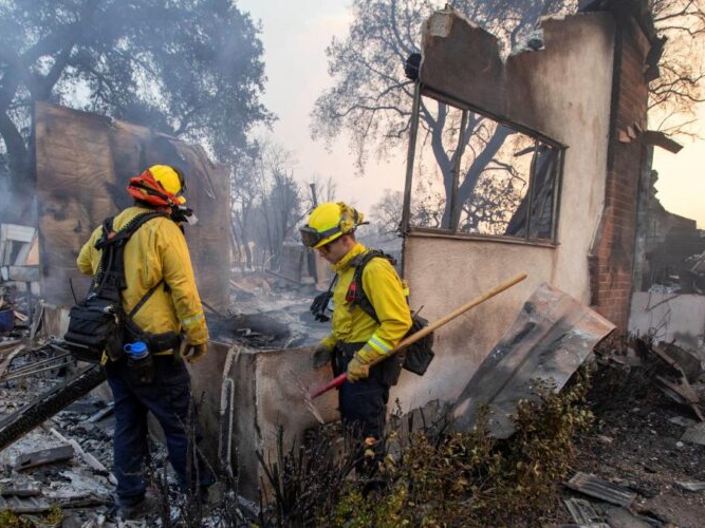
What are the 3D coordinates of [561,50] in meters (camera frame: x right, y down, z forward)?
(2.32, -2.37, 4.91)

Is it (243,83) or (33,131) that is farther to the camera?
(243,83)

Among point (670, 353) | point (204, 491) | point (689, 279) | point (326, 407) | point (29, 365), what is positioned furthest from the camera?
point (689, 279)

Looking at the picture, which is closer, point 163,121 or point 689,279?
point 689,279

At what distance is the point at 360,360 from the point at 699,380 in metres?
6.20

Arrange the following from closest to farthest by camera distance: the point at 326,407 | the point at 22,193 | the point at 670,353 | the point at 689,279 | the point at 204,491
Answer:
the point at 204,491, the point at 326,407, the point at 670,353, the point at 689,279, the point at 22,193

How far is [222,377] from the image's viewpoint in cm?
314

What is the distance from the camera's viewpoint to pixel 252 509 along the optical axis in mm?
2746

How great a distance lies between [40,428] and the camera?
364 centimetres

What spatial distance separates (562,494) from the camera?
3.30m

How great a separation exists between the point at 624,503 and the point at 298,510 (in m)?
2.63

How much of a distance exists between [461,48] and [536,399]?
9.41ft

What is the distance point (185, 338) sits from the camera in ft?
8.85

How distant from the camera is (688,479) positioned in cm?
365

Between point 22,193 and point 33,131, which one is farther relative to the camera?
point 22,193

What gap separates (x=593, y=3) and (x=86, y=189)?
6.67 m

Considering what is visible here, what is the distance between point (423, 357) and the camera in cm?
304

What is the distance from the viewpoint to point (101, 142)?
215 inches

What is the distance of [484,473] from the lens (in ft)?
10.6

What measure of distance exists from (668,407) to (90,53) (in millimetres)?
16522

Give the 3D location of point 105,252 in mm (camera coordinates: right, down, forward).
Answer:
(-1493, -66, 2637)

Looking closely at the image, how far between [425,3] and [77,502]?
689 inches

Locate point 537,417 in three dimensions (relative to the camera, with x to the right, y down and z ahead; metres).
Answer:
(1.29, 1.07, 3.08)
